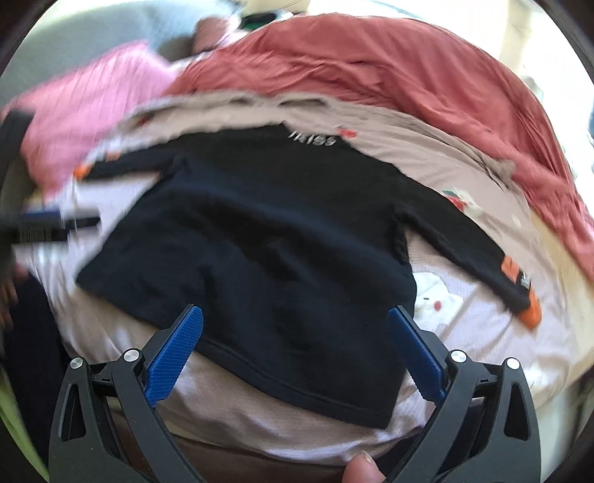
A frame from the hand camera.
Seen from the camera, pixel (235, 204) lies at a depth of 28.2 centimeters.
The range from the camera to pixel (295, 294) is 22.6 centimeters.
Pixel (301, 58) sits 52.7 centimeters from the camera.
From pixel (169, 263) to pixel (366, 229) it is 25.4 centimeters.
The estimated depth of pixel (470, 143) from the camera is 48.7 centimeters.
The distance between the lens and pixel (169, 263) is 23.5 centimeters.
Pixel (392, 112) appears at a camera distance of 52.8 centimeters.
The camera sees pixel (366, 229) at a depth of 29.7 centimeters.
